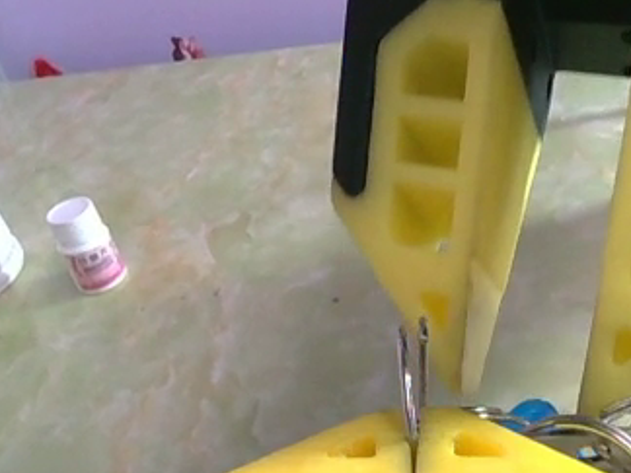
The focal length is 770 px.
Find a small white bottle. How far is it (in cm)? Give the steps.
Location: (82, 236)
Edge pixels: (64, 201), (108, 289)
Apparent span = √((108 - 64)² + (289 - 201)²) = 98 px
Real span ≈ 5.7 cm
Distance from the camera = focal length × real span / apparent span = 770 × 5.7 / 98 = 44.8 cm
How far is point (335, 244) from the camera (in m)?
0.434
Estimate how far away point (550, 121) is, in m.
0.503
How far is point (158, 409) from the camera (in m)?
0.352
